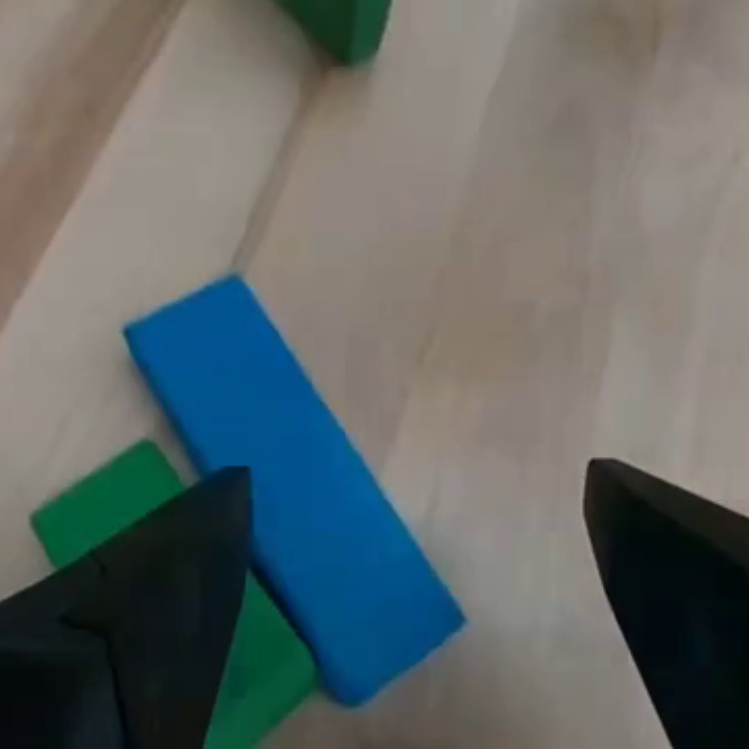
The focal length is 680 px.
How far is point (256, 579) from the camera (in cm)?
13.0
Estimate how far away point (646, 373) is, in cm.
17.6
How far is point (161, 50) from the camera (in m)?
0.187
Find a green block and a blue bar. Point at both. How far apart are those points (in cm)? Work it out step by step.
Green block: at (115, 502), depth ≈ 13.7 cm
Blue bar: at (294, 510), depth ≈ 13.4 cm
Offset across the image ≈ 3.7 cm
Depth offset = 13.7 - 13.4 = 0.3 cm
Total distance = √(offset across the image² + depth offset²) = √(3.7² + 0.3²) = 3.7 cm
